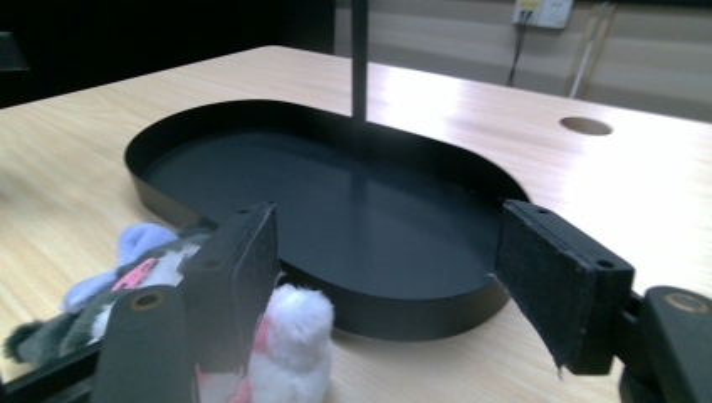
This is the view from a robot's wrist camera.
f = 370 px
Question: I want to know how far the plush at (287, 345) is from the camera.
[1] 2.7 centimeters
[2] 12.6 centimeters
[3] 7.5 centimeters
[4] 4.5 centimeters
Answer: 2

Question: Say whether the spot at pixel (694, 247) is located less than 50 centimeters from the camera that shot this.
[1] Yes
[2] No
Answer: 1

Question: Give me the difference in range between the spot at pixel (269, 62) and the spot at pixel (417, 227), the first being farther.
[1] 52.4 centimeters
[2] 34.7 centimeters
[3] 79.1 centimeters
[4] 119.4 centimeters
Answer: 2

